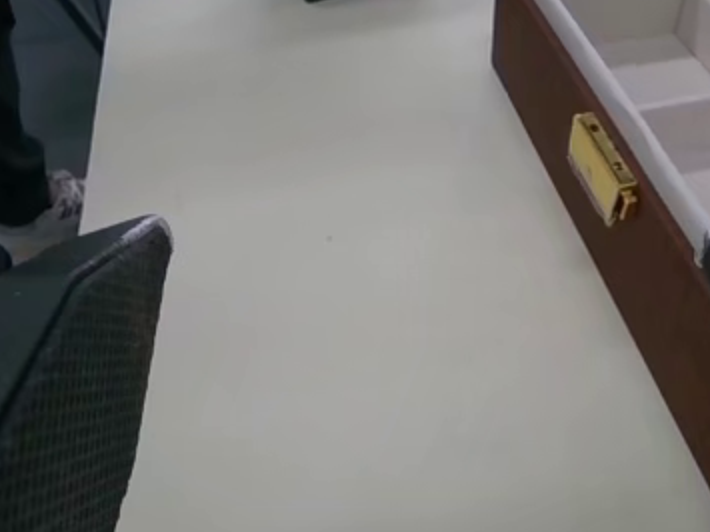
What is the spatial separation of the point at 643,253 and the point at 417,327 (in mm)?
72

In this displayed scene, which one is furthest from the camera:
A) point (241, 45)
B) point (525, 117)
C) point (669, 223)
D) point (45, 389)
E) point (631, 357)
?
point (241, 45)

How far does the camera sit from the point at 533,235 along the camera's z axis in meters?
0.268

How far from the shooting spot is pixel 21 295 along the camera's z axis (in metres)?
0.074

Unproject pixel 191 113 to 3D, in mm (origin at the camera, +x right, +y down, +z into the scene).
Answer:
(-69, -64, 324)

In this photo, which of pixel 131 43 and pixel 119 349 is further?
pixel 131 43

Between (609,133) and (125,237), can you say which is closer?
(125,237)

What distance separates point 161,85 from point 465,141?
0.138 metres

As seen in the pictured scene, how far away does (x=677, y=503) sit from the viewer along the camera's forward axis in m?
0.206

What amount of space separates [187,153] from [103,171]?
33mm

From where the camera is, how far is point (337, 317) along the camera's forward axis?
0.251 m

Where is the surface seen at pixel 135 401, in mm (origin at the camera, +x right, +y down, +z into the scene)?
(-25, 15, 91)

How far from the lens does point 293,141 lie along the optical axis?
0.308 meters

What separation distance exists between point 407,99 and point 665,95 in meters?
0.104

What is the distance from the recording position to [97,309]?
7.9 cm

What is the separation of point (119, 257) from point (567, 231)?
206mm

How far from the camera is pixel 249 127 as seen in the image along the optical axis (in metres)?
0.316

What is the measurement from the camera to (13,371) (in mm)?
65

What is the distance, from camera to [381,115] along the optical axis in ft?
1.031

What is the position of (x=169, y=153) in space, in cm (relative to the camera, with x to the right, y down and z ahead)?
(-7.4, -4.5, 30.9)

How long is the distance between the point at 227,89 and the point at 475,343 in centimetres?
16.5

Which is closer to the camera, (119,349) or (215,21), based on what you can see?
(119,349)

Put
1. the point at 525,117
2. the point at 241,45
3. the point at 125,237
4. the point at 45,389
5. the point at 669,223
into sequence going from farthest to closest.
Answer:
the point at 241,45 → the point at 525,117 → the point at 669,223 → the point at 125,237 → the point at 45,389
